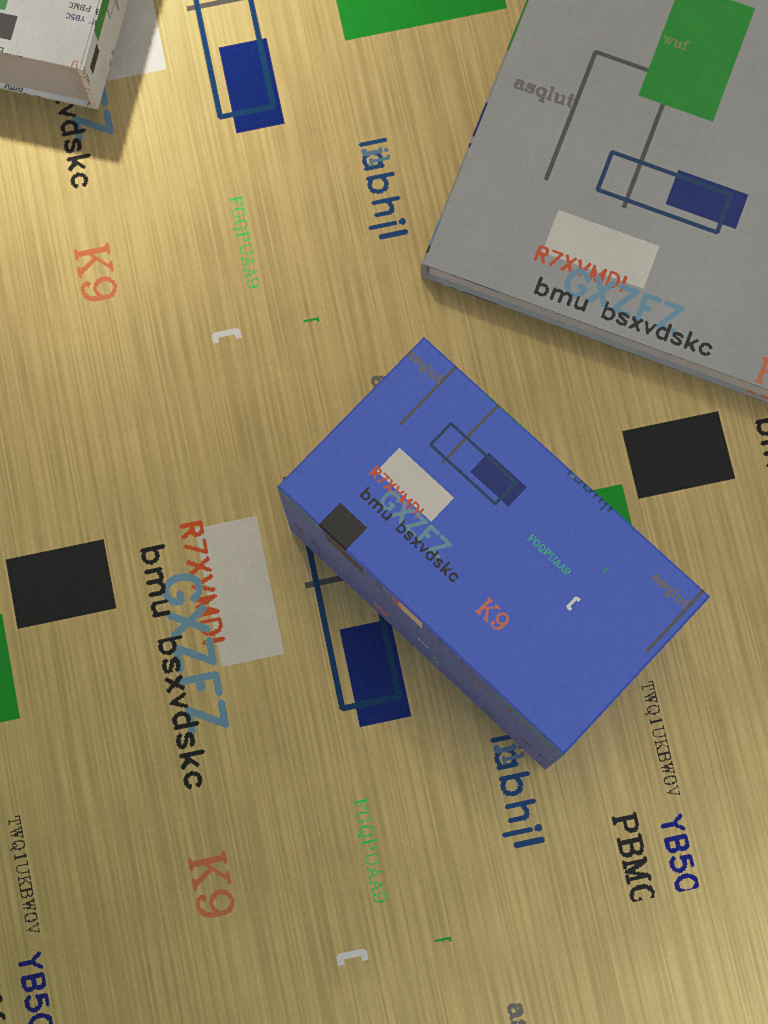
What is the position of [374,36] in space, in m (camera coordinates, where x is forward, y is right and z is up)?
(0.709, -0.004, 0.180)

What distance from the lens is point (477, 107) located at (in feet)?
2.31

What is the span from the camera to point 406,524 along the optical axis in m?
0.59

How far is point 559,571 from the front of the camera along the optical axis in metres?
0.59

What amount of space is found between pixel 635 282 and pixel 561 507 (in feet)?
0.39

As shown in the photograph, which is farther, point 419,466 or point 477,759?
point 477,759

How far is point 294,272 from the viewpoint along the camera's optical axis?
691mm

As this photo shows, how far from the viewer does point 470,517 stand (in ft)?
1.95

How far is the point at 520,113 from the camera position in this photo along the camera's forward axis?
0.69 m

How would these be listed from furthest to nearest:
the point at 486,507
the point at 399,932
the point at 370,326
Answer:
the point at 370,326, the point at 399,932, the point at 486,507

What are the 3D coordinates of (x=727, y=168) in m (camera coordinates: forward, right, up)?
(0.681, 0.125, 0.125)

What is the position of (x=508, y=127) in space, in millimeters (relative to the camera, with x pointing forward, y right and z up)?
(685, 46, 141)

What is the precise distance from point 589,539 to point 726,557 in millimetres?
96

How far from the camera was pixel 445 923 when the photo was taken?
0.65m

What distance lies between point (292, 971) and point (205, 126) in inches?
12.22

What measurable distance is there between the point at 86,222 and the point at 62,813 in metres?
0.22

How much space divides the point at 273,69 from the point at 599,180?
0.13 metres

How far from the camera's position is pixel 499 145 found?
68.4 centimetres

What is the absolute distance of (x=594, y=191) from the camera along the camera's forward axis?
0.68 m

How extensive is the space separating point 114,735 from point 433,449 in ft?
0.53

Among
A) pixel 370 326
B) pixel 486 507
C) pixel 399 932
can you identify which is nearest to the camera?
pixel 486 507

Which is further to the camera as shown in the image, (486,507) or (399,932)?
(399,932)
